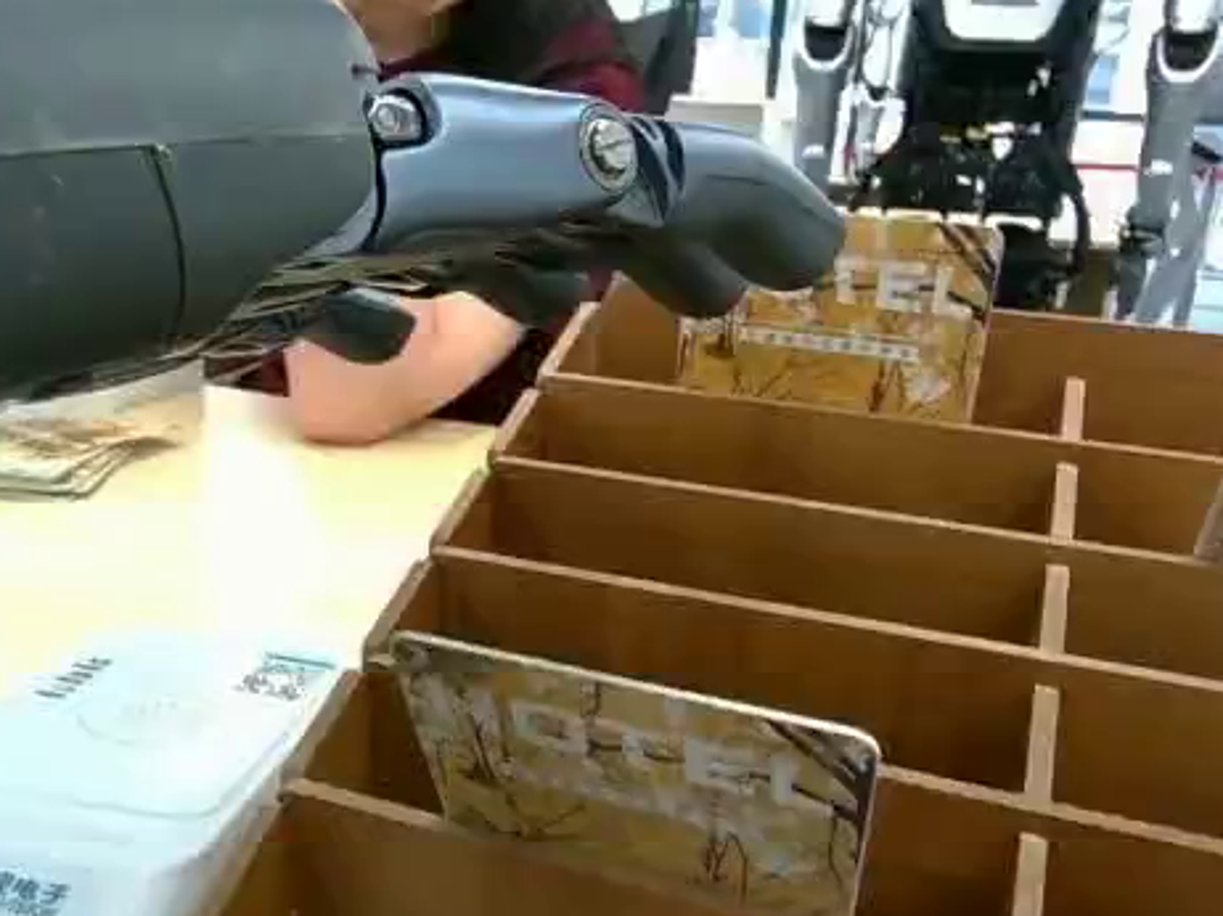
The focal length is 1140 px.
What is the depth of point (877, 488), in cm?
22.9
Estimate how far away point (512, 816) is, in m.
0.16
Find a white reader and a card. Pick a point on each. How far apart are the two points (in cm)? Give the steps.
White reader: pixel (3, 890), depth ≈ 24.2 cm
Card: pixel (689, 787), depth ≈ 13.9 cm
Offset in the image plane ≈ 14.0 cm
Depth offset = 24.2 − 13.9 = 10.3 cm
Distance = √(offset in the image plane² + depth offset²) = √(14.0² + 10.3²) = 17.4 cm
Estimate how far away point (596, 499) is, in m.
0.22
